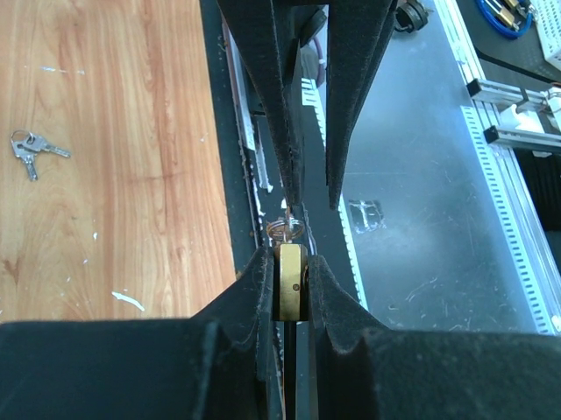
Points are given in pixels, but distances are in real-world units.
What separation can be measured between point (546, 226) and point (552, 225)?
0.046ft

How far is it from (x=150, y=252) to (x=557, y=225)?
0.892 m

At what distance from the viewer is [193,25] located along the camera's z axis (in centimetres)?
51.5

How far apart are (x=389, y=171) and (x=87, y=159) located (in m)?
0.409

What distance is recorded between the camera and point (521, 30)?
3.259ft

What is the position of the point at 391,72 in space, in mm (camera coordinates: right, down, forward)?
(198, -246, 669)

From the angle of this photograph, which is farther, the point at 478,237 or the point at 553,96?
the point at 553,96

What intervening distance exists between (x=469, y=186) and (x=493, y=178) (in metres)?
0.080

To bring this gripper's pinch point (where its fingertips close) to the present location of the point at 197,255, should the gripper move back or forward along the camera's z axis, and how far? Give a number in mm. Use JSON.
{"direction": "forward", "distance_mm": 260}

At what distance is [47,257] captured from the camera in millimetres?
350

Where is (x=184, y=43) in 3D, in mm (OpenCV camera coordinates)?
(-125, -218, 499)

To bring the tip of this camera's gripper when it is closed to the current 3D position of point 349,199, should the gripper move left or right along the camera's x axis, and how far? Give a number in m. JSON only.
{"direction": "right", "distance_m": 0.091}

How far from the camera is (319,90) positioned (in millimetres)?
575

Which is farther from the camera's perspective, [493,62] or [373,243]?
[493,62]

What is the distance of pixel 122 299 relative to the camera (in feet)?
1.193

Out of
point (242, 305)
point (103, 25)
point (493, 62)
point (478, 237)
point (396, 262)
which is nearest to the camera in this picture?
point (242, 305)

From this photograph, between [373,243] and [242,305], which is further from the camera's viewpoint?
[373,243]

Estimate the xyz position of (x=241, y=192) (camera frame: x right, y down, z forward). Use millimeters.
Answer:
(-48, -22, 470)

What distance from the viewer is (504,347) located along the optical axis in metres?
0.033

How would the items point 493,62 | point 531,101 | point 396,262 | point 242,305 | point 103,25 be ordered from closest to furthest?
point 242,305 → point 103,25 → point 396,262 → point 531,101 → point 493,62

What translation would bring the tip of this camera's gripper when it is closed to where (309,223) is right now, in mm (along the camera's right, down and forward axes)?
(33, -3, 332)

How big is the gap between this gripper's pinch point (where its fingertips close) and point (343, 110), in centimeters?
6.3

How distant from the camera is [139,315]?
366 mm

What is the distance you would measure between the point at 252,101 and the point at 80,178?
23.6cm

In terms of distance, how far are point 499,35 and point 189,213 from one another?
3.133 feet

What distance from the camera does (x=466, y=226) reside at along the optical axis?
61.2cm

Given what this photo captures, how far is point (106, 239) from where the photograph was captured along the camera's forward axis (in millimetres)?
376
